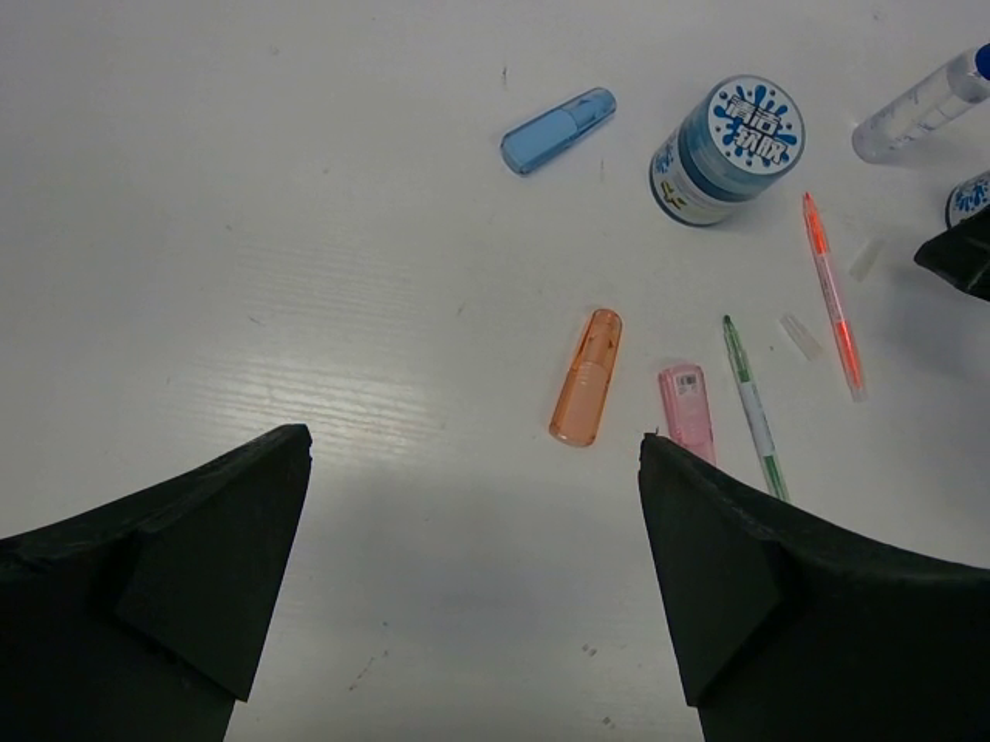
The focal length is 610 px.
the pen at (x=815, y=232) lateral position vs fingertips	22.3 cm right.
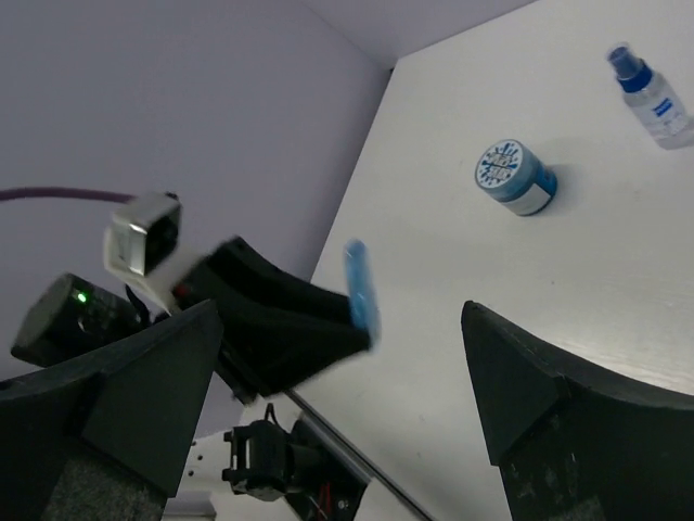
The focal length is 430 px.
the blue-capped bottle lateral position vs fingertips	25.0 cm right.
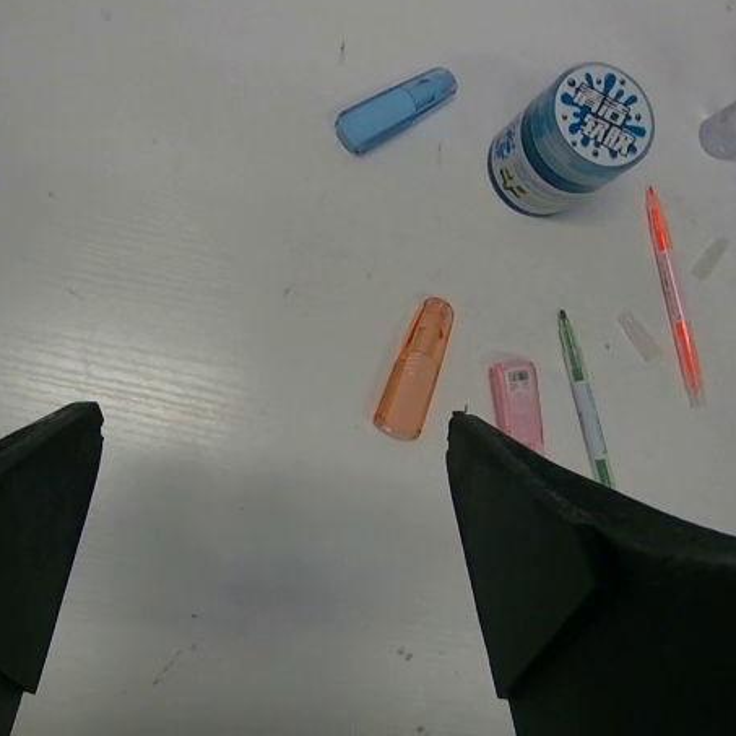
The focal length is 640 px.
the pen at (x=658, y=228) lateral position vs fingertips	24.2 cm right.
